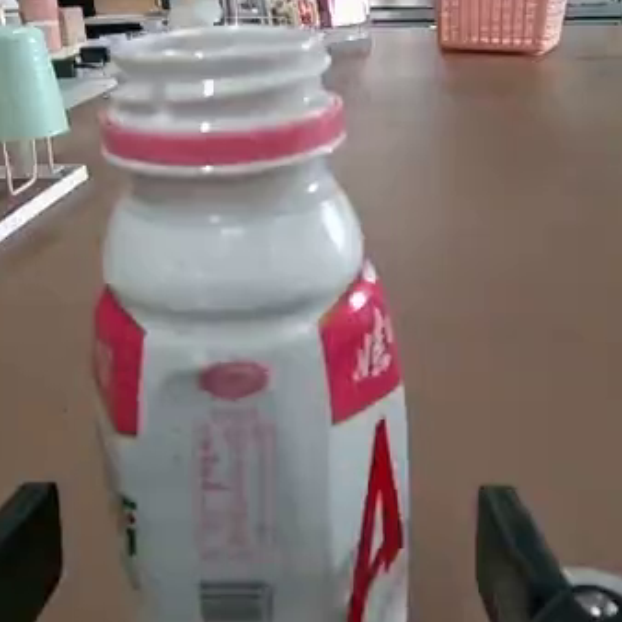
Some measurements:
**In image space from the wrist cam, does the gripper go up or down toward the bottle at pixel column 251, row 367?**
up

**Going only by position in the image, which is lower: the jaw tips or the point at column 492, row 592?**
the point at column 492, row 592

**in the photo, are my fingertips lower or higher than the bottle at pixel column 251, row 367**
lower

